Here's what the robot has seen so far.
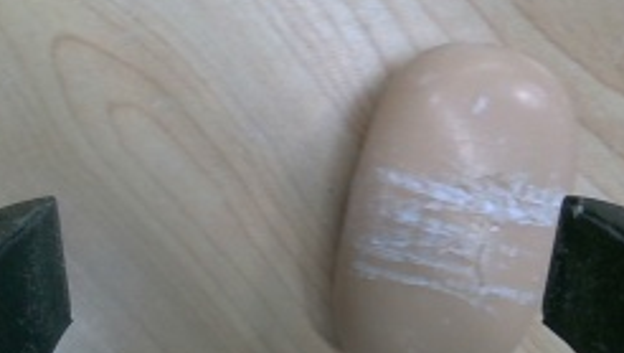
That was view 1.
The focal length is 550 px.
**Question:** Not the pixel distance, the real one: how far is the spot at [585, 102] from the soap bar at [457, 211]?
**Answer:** Close to 6.1 centimeters.

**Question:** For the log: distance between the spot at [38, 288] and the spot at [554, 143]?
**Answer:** 12.0 centimeters or so.

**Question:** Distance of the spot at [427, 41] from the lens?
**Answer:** Close to 15.6 centimeters.

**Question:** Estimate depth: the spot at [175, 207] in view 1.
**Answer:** About 14.8 centimeters from the camera.

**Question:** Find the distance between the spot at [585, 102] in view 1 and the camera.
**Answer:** I'd estimate 16.5 centimeters.

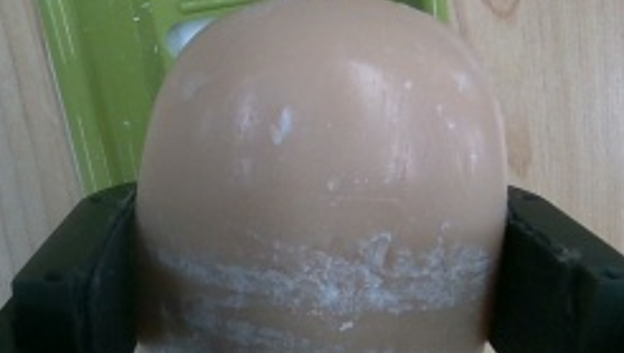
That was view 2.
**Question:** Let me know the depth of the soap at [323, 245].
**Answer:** Roughly 6.5 centimeters from the viewpoint.

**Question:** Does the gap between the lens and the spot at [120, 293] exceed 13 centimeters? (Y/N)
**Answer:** N.

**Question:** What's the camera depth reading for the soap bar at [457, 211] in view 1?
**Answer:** 13.4 centimeters or so.

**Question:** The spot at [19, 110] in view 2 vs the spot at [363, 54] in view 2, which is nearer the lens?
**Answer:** The closer one is the spot at [363, 54] in view 2.

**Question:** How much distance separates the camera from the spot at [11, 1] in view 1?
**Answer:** It's 13.7 centimeters away.

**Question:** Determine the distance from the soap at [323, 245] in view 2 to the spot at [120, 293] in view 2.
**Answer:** Just about 3.0 centimeters.

